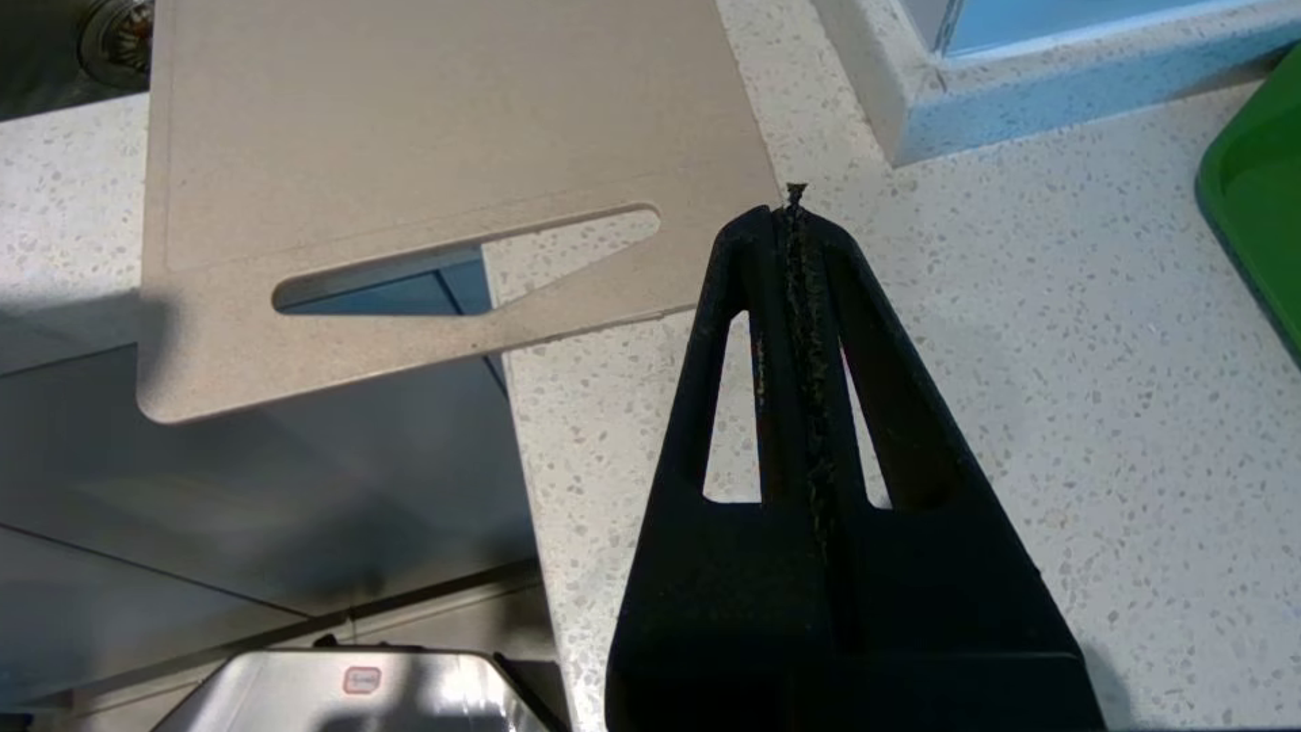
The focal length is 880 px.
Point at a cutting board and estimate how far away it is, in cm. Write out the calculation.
Pixel: (446, 71)
Edge pixels: (151, 99), (747, 99)
Span in the image = 747 - 151 = 596 px
True span ≈ 26.4 cm
Distance from the camera = focal length * true span / span in the image = 880 * 26.4 / 596 = 39.0 cm
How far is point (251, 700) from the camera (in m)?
0.859
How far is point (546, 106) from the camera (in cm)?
37.9
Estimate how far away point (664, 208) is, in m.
0.356
